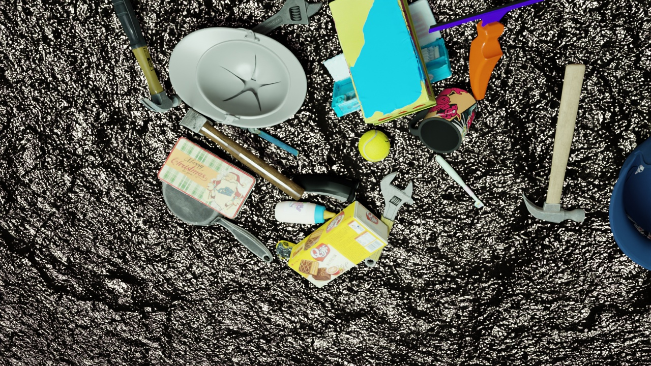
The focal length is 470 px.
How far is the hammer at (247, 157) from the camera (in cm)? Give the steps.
Edges: (185, 115), (303, 193)
True span across the view ~ 29.8 cm
Span in pixels = sqrt((303 - 185)**2 + (193 - 115)**2) = 141 px
Depth = focal length * true span / span in pixels = 470 * 29.8 / 141 = 99.3 cm
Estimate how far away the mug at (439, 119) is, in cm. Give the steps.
Edges: (470, 94), (425, 145)
True span across the view ~ 13.1 cm
Span in pixels = sqrt((470 - 425)**2 + (145 - 94)**2) = 68 px
Depth = focal length * true span / span in pixels = 470 * 13.1 / 68 = 90.5 cm
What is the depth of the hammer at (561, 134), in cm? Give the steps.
Edges: (568, 64), (567, 219)
True span across the view ~ 30.1 cm
Span in pixels = sqrt((568 - 567)**2 + (219 - 64)**2) = 155 px
Depth = focal length * true span / span in pixels = 470 * 30.1 / 155 = 91.3 cm
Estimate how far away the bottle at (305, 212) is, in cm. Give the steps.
Edges: (274, 210), (335, 215)
True span across the view ~ 14.5 cm
Span in pixels = sqrt((335 - 274)**2 + (215 - 210)**2) = 61 px
Depth = focal length * true span / span in pixels = 470 * 14.5 / 61 = 111.7 cm
